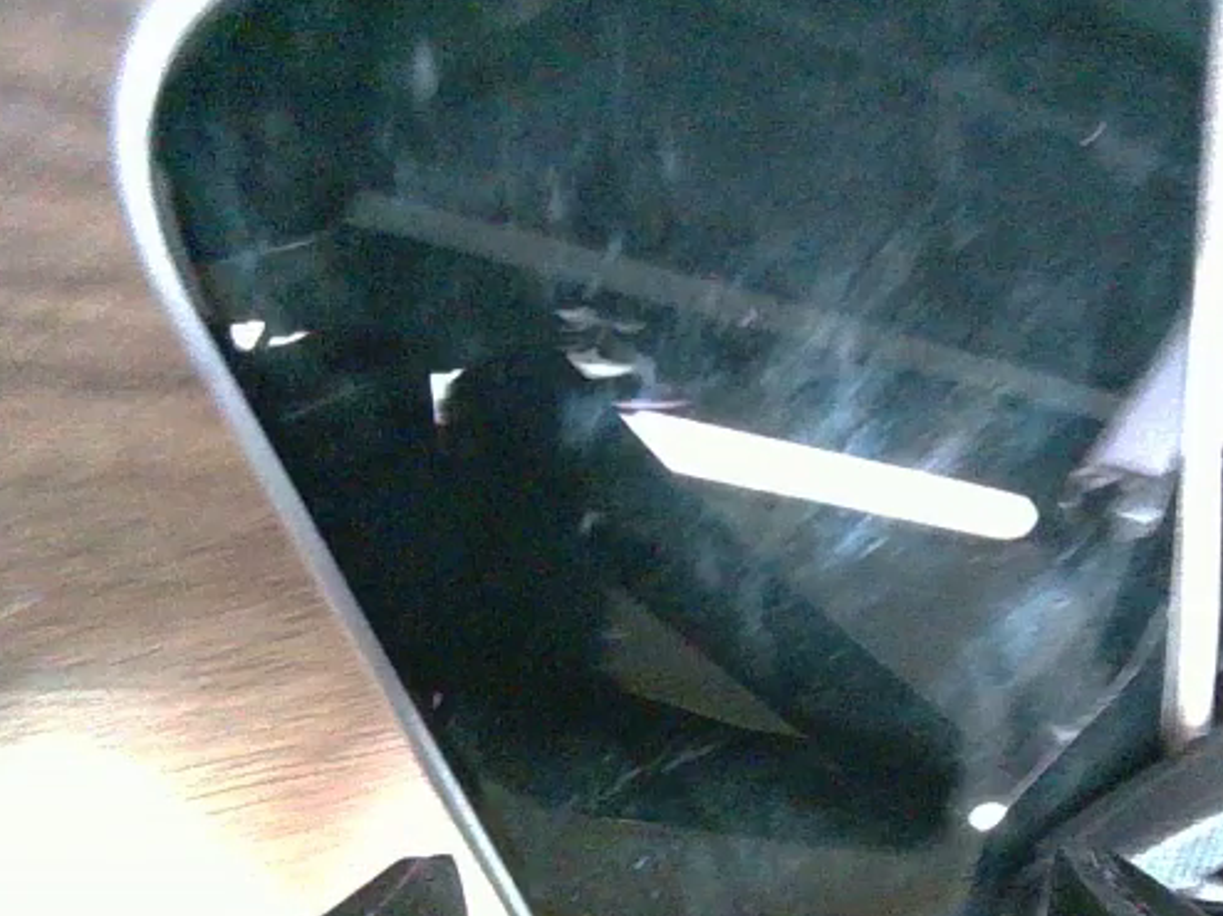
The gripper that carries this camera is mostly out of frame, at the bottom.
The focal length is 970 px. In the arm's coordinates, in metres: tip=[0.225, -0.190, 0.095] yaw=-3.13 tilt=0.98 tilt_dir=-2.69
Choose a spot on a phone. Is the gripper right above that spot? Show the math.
Phone: pixel (622, 355)
Where the gripper would land: (314, 766)
Gap right in the image: about 0.043 m
Gap up in the image: about 0.064 m
Image right, in the arm's axes = (cos(yaw), sin(yaw)) = (cos(-3.13), sin(-3.13)) = (-1.000, -0.012)
Image up, in the arm's axes = (-sin(yaw), cos(yaw)) = (0.012, -1.000)
Move = gap right * image right + gap up * image up = 0.043 * (-1.000, -0.012) + 0.064 * (0.012, -1.000) = (-0.042, -0.065) m
Goal = tip + move = (0.225, -0.190) + (-0.042, -0.065) = (0.183, -0.255) m
Length of the move = sqrt((-0.042)^2 + (-0.065)^2) = 0.077 m
Lined up (within 0.02 m)? 0.077 >= 0.02, so no
